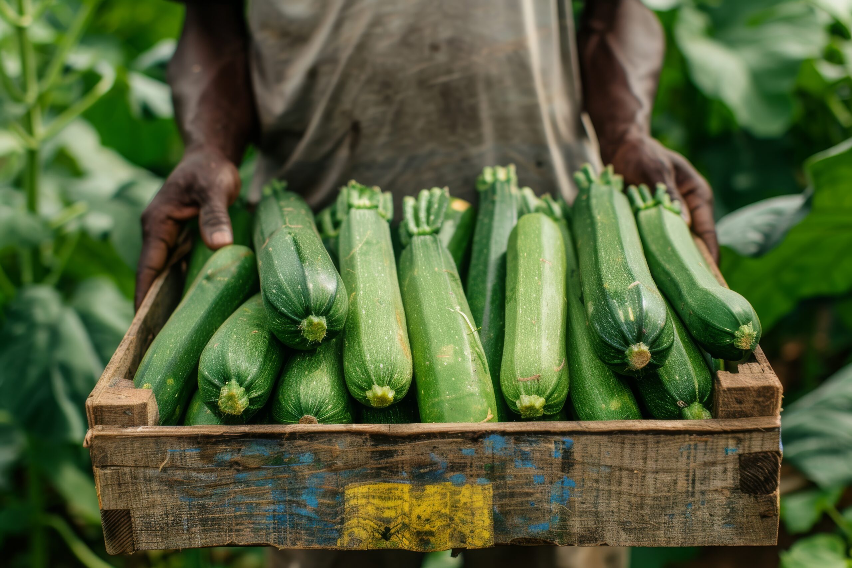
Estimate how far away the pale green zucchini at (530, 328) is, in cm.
108.9
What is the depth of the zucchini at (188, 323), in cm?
110.8
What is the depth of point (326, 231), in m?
1.229
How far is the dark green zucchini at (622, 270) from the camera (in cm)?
106.7
